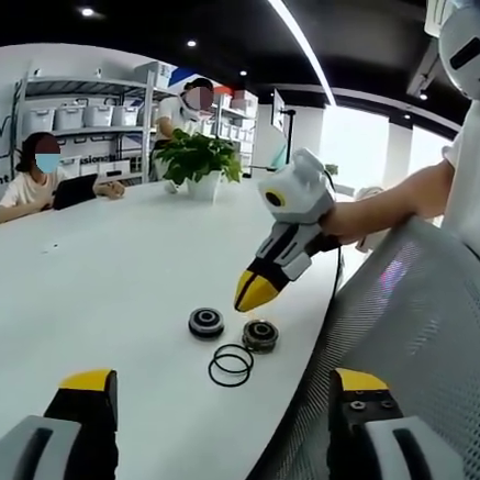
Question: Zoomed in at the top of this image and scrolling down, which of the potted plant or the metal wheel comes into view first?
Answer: the potted plant

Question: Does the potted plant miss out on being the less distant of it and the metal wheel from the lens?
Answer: yes

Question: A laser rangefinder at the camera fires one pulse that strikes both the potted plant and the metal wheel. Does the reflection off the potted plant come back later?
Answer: yes

